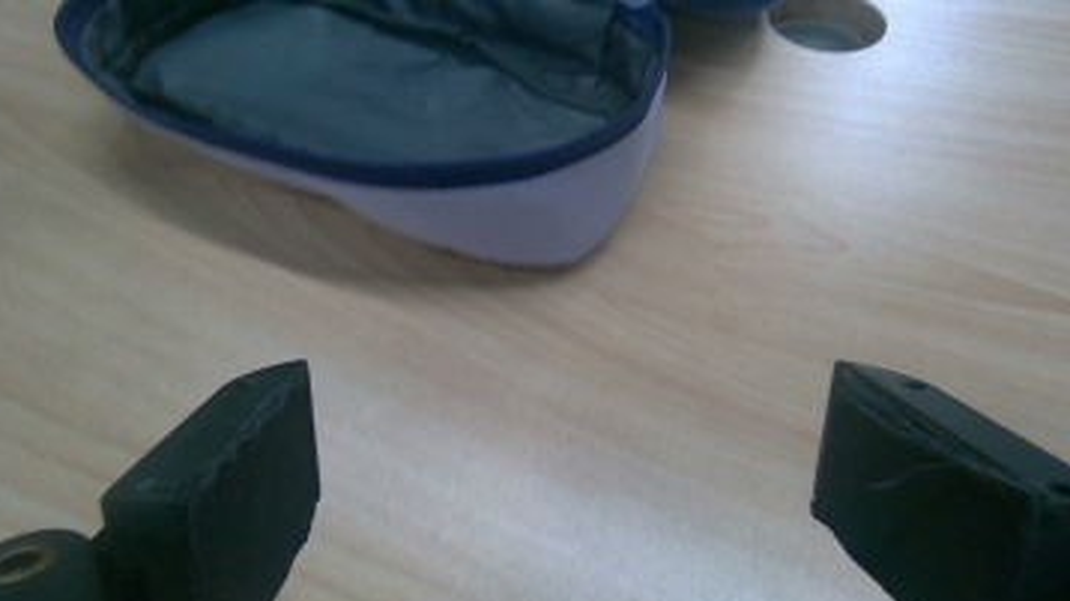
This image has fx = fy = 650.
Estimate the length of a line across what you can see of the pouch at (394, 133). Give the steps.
True size ≈ 16.1 cm
Endpoints: (162, 133), (656, 133)
Size in pixels = 656 - 162 = 494 px
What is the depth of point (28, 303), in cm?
21.8
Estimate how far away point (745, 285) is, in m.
0.21
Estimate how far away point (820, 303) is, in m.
0.20
